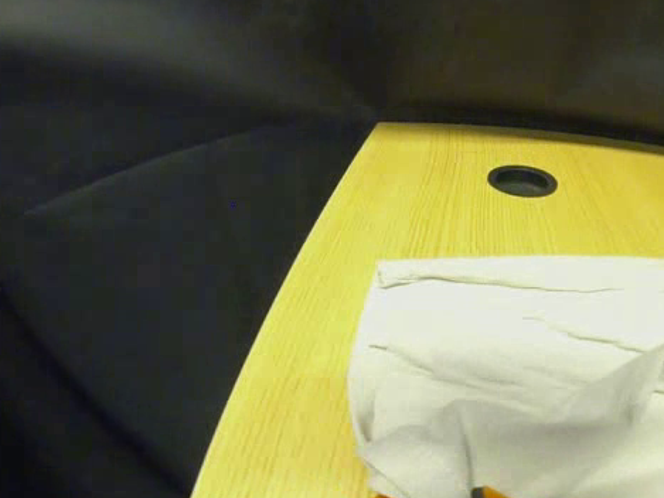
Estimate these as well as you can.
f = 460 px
Need depth of pixel (591, 48) from the camera.
312 mm.
How much distance separates the camera from pixel (378, 344)?
191 mm.
Can you measure pixel (358, 57) to pixel (215, 292)?
309 mm.
Which is nearer in depth, pixel (421, 195) or pixel (215, 292)?
Pixel (421, 195).
Check whether the distance from the camera to pixel (358, 57) is below 280 mm. Reply YES or NO.
NO.
Is the distance from the camera to pixel (234, 242) smaller than the distance from the camera to pixel (438, 178)? Reply YES or NO.
NO.
Not the pixel distance, the real one: how far is pixel (591, 48) from pixel (378, 344)?
338 mm.
